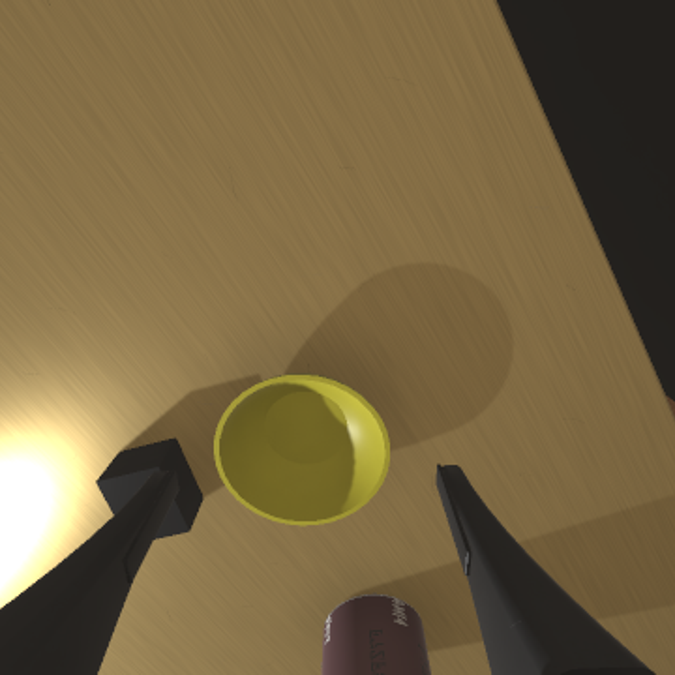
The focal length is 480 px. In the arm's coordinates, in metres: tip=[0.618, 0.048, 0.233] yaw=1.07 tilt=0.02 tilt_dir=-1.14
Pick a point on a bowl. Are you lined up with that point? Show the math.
Bowl: at (302, 449)
Going straight down, the gripper lands at: (325, 316)
Error right in the picture ~ -0.016 m
Error up in the picture ~ -0.085 m
Picture right, in the arm's axes = (cos(yaw), sin(yaw)) = (cos(1.07), sin(1.07)) = (0.480, 0.877)
Picture up, in the arm's axes = (-sin(yaw), cos(yaw)) = (-0.877, 0.480)
Move = error right * picture right + error up * picture up = -0.016 * (0.480, 0.877) + (-0.085) * (-0.877, 0.480) = (0.067, -0.055) m
Target = tip + move = (0.618, 0.048) + (0.067, -0.055) = (0.685, -0.007) m
Length of the move = sqrt(0.067**2 + (-0.055)**2) = 0.087 m
Lined up (within 0.02 m)? 0.087 >= 0.02, so no
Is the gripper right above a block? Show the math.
Block: at (137, 469)
Going straight down, the gripper lands at: (325, 316)
Error right in the picture ~ -0.109 m
Error up in the picture ~ -0.081 m
Picture right, in the arm's axes = (cos(yaw), sin(yaw)) = (cos(1.07), sin(1.07)) = (0.480, 0.877)
Picture up, in the arm's axes = (-sin(yaw), cos(yaw)) = (-0.877, 0.480)
Move = error right * picture right + error up * picture up = -0.109 * (0.480, 0.877) + (-0.081) * (-0.877, 0.480) = (0.019, -0.134) m
Target = tip + move = (0.618, 0.048) + (0.019, -0.134) = (0.637, -0.086) m
Length of the move = sqrt(0.019**2 + (-0.134)**2) = 0.135 m
Lined up (within 0.02 m)? 0.135 >= 0.02, so no
